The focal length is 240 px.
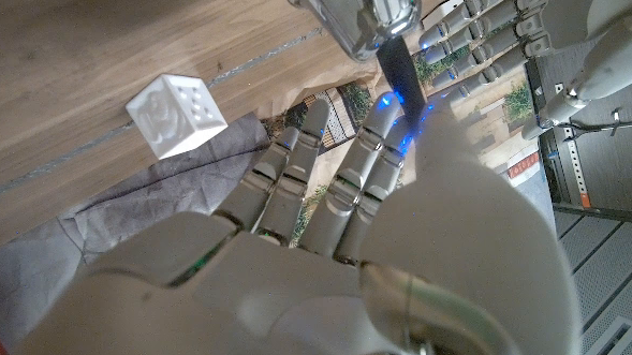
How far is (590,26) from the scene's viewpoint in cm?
18.8

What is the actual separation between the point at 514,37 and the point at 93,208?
70.5 centimetres

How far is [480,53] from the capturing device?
25.9cm

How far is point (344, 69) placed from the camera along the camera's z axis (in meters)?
0.592

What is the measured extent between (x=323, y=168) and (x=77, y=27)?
1.521 ft

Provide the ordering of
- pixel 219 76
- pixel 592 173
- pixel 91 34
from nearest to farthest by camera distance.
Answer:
pixel 91 34 < pixel 219 76 < pixel 592 173

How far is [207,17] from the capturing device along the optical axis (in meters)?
0.181

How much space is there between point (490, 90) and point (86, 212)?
3.386 feet

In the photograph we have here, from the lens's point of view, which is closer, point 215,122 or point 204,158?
point 215,122

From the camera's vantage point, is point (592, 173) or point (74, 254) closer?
point (74, 254)

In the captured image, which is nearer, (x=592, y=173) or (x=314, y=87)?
(x=314, y=87)

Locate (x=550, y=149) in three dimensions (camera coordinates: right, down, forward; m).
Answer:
(1.607, -0.176, 1.575)

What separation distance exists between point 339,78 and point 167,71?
1.435 feet

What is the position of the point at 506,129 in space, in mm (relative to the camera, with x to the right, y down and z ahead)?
(587, -137, 717)

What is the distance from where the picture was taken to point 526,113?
73.4 centimetres

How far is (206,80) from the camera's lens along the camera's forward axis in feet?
0.904

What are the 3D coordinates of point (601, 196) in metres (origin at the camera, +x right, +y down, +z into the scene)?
(1.856, 0.116, 1.468)

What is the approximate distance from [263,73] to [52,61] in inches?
9.22

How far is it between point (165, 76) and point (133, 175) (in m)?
0.381

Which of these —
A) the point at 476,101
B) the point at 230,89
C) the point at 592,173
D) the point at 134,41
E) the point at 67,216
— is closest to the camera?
the point at 134,41

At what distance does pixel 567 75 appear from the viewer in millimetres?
1367

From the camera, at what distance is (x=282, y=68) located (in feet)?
1.261

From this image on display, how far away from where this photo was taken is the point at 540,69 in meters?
1.456
